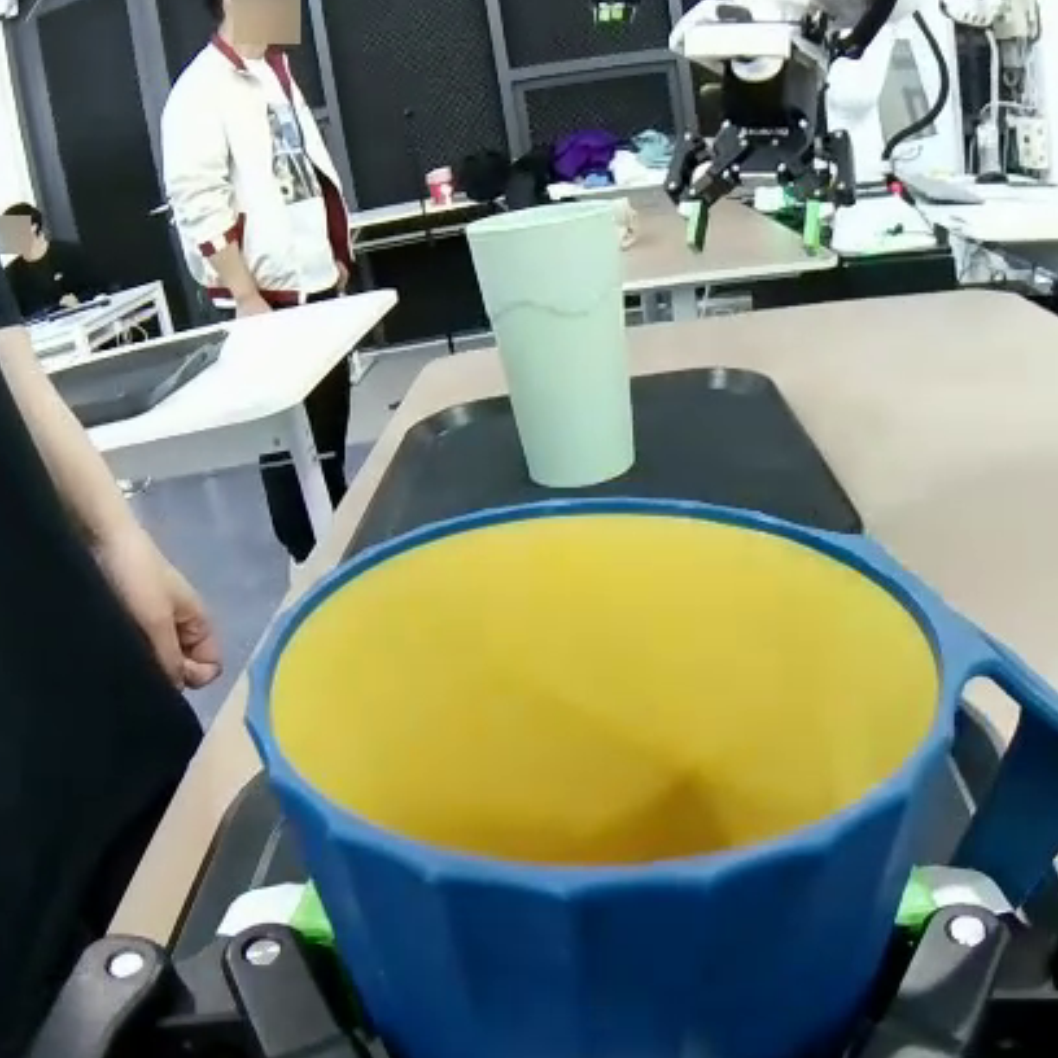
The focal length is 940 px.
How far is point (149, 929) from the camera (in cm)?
26.9
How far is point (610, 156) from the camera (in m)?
3.81
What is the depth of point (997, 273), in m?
2.53
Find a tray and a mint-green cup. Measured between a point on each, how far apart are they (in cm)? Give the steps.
Tray: at (719, 436), depth ≈ 59.1 cm
Mint-green cup: at (545, 263), depth ≈ 48.6 cm
Gap in the image plane ≈ 13.2 cm
Depth gap = 59.1 - 48.6 = 10.5 cm
Straight-line distance = √(gap in the image plane² + depth gap²) = √(13.2² + 10.5²) = 16.9 cm
